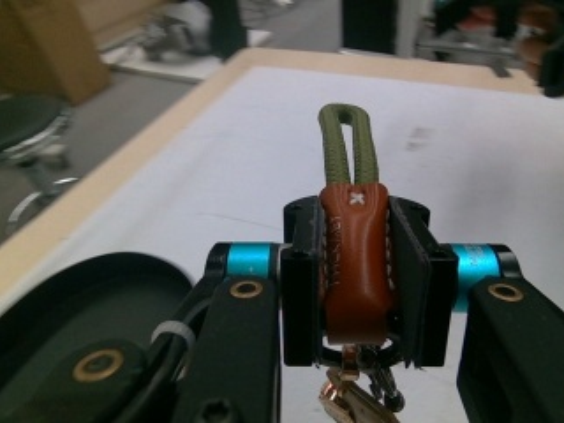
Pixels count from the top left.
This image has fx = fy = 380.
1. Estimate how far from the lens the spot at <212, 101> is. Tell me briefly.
Maybe 60.3 cm.
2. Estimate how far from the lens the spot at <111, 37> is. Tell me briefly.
Maybe 286.8 cm.
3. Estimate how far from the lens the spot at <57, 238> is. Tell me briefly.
Maybe 40.8 cm.
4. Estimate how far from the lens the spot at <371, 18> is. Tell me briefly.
Maybe 215.9 cm.
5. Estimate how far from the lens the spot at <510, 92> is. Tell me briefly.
Maybe 50.4 cm.
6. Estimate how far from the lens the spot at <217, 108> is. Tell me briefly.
Maybe 54.7 cm.
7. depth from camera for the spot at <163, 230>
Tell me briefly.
37.8 cm or so.
